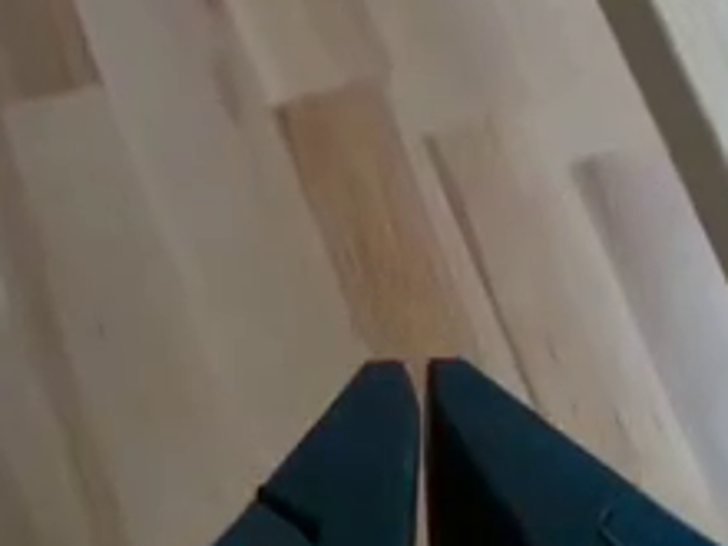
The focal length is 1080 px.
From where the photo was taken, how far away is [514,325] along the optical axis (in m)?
0.327

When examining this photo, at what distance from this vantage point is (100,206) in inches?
11.27

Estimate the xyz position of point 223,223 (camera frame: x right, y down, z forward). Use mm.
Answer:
(-39, -14, 299)

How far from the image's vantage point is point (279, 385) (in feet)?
0.965

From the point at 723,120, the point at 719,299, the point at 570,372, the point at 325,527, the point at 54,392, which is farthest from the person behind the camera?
the point at 719,299

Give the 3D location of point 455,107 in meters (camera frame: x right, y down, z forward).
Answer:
(0.028, -0.052, 0.337)

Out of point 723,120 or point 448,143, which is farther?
point 448,143

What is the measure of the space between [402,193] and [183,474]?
105mm

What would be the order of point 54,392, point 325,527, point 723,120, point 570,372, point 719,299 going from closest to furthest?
point 325,527 → point 723,120 → point 54,392 → point 570,372 → point 719,299

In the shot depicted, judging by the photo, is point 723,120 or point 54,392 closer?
point 723,120

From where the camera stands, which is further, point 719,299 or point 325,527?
point 719,299

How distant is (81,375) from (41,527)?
38 mm

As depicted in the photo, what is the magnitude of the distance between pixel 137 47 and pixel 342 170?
0.227ft

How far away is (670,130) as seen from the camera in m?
0.186

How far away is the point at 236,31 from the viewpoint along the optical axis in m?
0.314

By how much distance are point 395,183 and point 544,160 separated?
0.054 metres

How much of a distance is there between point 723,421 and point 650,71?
0.192 m

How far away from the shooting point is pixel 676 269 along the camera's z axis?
1.167ft

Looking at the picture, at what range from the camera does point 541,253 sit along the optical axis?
1.105 feet

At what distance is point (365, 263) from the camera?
0.313 metres

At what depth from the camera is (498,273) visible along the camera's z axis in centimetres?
32.9

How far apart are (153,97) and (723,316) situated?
19.7 cm

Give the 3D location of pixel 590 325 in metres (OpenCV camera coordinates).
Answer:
(0.070, 0.016, 0.337)
